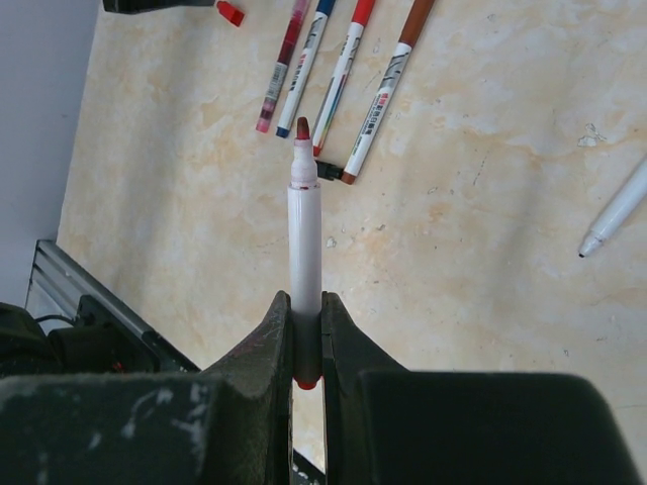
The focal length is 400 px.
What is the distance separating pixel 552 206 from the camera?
8.35 inches

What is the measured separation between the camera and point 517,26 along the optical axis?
227 millimetres

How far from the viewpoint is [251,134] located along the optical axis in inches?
14.09

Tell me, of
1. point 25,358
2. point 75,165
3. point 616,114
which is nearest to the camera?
point 616,114

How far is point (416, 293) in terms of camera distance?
0.841ft

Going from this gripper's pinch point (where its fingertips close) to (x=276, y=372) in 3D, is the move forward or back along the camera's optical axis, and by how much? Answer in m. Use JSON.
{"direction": "back", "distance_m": 0.071}

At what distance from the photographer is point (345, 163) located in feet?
0.97

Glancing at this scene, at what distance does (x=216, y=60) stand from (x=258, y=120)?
0.349 ft

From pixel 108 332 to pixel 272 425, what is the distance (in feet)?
1.53

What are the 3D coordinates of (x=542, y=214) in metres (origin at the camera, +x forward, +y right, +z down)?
(0.215, 0.120, -0.017)

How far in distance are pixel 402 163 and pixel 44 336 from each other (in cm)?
40.5

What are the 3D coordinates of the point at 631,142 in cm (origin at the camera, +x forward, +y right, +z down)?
(19.3, 15.2, -5.1)

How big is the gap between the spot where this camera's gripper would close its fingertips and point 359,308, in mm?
138

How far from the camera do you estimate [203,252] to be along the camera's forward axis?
0.39 metres

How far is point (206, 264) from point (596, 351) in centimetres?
31.7

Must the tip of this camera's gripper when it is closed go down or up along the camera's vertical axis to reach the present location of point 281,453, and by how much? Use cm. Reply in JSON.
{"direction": "down", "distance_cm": 2.5}

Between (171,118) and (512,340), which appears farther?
(171,118)

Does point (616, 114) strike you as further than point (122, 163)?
No

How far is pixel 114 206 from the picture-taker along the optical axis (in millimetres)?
507

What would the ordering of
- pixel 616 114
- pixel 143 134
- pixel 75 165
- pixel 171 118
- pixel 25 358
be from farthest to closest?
pixel 75 165, pixel 143 134, pixel 171 118, pixel 25 358, pixel 616 114

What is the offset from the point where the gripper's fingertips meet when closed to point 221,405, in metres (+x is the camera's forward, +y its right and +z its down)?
(-0.108, -0.007, -0.004)

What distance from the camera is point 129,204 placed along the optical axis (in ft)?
1.59

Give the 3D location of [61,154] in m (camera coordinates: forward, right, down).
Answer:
(0.646, -0.432, -0.151)

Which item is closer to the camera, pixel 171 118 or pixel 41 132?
pixel 171 118

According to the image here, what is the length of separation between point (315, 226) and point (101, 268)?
506mm

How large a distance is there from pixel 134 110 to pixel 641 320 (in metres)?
0.53

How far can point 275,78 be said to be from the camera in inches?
13.03
